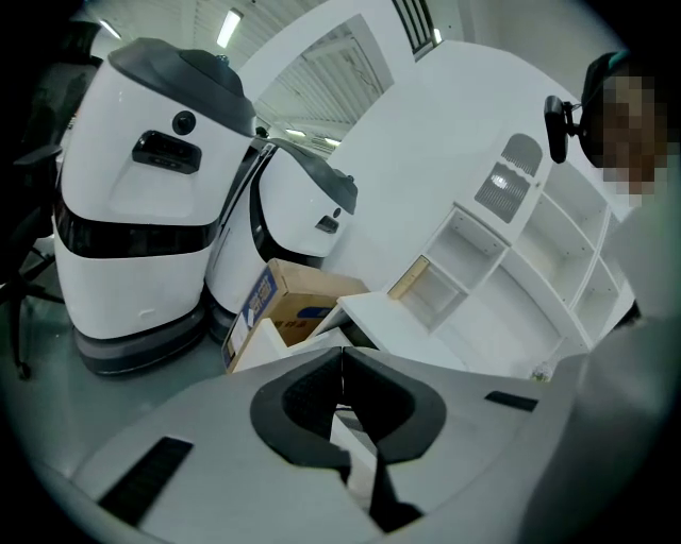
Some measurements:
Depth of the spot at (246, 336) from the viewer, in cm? 52.2
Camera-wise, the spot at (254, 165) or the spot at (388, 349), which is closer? spot at (388, 349)
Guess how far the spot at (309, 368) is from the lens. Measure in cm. 7.3
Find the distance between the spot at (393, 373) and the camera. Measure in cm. 6.7
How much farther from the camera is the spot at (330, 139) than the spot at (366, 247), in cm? 250.0
